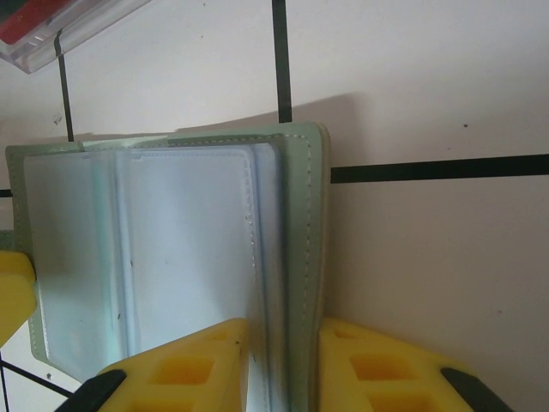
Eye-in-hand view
The red credit card lies roughly one hundred forty-three millimetres from the fingertips.
